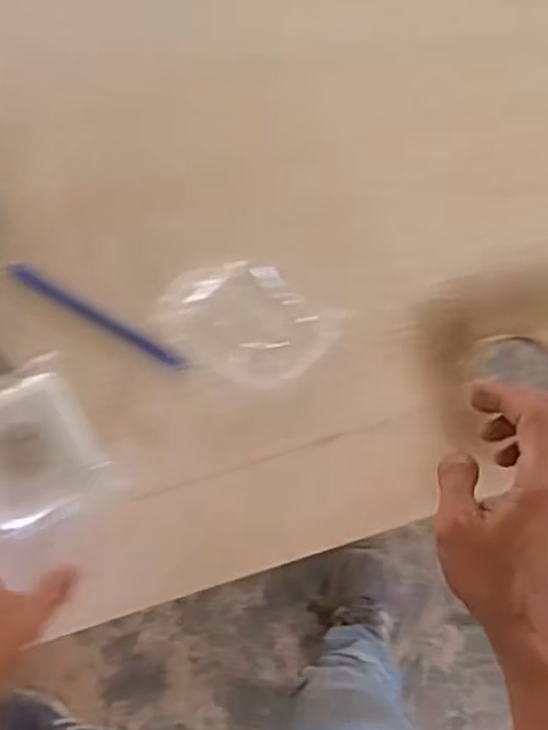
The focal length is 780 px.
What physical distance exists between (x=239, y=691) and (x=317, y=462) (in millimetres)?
864

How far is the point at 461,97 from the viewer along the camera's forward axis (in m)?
0.700

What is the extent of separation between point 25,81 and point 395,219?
12.19 inches

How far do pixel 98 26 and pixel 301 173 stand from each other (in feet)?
0.622

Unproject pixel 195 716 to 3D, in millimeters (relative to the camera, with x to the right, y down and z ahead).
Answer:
(-133, 597, 1239)

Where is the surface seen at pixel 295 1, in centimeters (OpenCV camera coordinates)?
(1.7, -27.3, 68.3)

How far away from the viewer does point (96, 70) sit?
2.070 feet

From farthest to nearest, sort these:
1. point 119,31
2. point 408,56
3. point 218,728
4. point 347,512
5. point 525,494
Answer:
point 218,728 > point 408,56 > point 119,31 > point 347,512 > point 525,494

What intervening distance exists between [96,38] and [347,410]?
326 millimetres

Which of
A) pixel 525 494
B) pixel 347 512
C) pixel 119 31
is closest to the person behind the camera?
pixel 525 494

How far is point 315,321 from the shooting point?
0.552 meters

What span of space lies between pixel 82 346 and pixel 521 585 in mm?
327

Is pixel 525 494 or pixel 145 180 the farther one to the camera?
pixel 145 180

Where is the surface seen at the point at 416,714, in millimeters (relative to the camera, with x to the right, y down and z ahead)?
(247, 605, 1264)

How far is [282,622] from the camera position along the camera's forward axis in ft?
4.226

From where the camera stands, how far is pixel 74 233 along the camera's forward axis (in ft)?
1.914

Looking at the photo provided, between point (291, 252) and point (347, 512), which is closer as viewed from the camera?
point (347, 512)

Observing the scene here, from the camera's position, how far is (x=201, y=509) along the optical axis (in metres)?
0.551

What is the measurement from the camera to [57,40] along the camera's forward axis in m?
0.610

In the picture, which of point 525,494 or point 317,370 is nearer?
point 525,494

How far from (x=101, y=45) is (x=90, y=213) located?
12.4 cm

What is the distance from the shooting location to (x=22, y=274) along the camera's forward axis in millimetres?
556

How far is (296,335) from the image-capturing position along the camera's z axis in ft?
1.811
